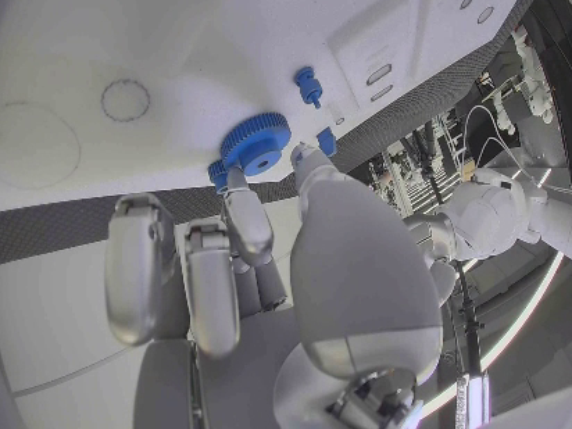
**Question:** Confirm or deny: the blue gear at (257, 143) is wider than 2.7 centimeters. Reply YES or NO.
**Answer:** YES

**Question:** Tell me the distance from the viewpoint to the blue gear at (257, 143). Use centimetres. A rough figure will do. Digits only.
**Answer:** 14

